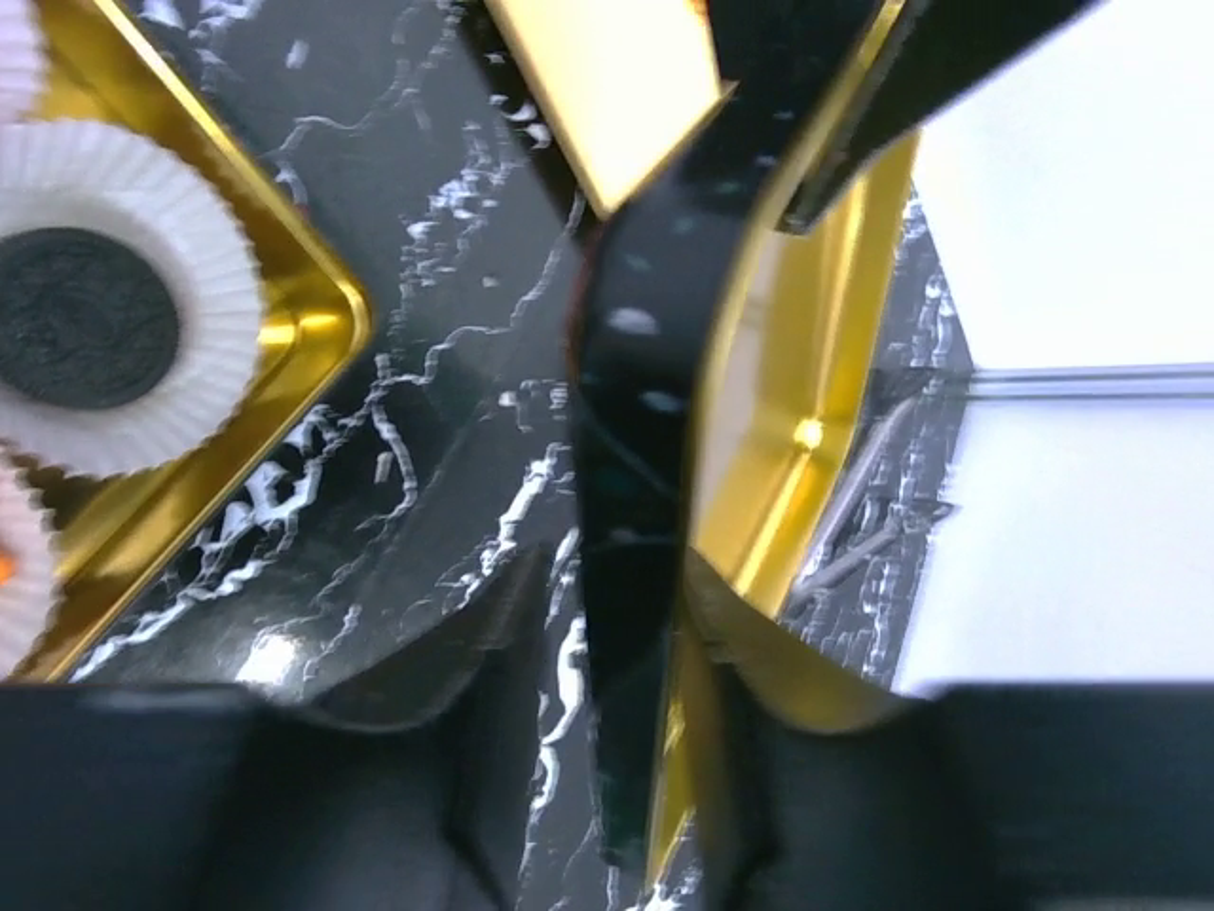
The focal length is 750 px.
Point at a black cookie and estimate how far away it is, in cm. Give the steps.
Position in the image: (76, 317)
Endpoints: (90, 232), (90, 409)
Size in pixels = 409 − 232 = 177 px
Real size ≈ 4.5 cm
Distance = focal length × real size ÷ size in pixels = 750 × 4.5 ÷ 177 = 19.1 cm
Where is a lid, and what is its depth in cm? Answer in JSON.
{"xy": [645, 380], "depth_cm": 9.6}
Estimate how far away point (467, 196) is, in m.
0.296
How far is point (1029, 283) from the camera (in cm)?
72.3
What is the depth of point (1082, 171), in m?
0.609
